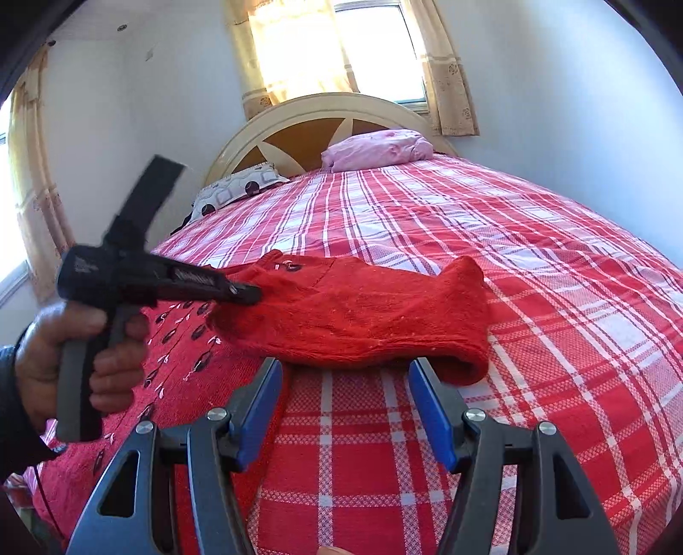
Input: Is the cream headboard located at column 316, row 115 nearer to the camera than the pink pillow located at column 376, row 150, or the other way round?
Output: pink pillow
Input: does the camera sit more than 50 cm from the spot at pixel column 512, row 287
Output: no
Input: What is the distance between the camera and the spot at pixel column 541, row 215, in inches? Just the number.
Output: 14.4
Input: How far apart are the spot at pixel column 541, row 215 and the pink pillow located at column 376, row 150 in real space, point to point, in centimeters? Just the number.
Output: 97.7
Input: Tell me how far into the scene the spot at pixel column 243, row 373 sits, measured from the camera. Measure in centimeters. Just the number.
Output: 18.9
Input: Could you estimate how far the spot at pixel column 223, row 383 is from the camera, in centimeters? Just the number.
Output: 18.6
